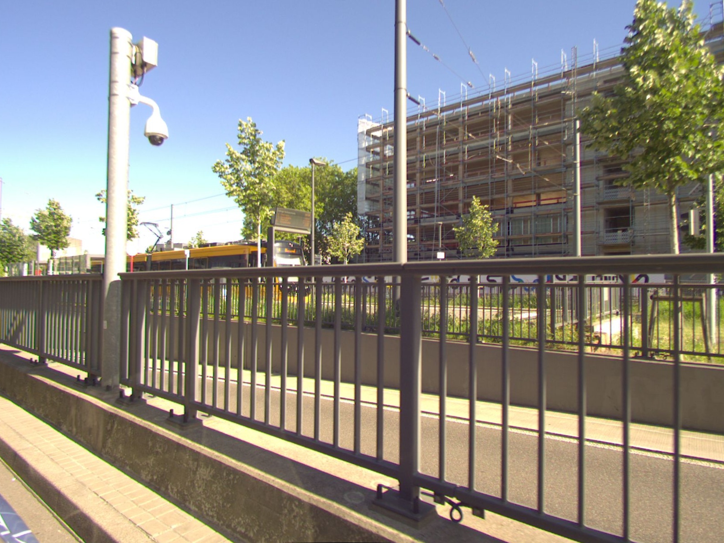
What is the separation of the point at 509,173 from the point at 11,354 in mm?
45445

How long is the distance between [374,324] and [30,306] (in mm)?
6716

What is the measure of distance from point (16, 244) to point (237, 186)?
92.8 feet

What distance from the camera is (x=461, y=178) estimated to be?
4931cm

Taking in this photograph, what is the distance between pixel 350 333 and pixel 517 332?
10.8 feet

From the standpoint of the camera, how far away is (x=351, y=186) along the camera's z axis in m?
70.6

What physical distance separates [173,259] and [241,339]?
57.1 ft

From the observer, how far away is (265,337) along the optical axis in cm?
1104

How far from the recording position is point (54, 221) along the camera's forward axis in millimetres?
26474

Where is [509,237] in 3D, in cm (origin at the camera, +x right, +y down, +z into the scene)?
(1407, -316, 4378)

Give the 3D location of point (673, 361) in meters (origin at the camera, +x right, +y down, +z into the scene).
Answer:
(3.97, 1.12, 5.94)

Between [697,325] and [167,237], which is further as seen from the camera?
[167,237]

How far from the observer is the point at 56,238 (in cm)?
2601

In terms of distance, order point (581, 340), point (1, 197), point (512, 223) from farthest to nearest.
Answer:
point (512, 223)
point (1, 197)
point (581, 340)

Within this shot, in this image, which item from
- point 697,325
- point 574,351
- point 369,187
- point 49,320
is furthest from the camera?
point 369,187

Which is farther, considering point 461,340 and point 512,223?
point 512,223

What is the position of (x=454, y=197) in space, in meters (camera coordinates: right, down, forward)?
(10.81, -8.49, 53.66)

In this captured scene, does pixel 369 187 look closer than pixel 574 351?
No

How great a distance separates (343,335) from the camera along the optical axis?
942 cm

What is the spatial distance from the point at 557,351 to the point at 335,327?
485 cm

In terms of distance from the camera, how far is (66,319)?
434 cm

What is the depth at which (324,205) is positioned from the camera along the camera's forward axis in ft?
214

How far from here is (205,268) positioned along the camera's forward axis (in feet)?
9.18
